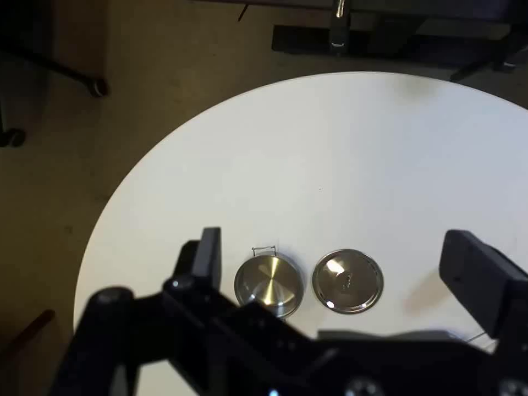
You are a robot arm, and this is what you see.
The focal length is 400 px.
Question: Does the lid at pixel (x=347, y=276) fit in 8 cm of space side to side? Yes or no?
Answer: no

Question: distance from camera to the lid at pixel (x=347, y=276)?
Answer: About 58.9 cm.

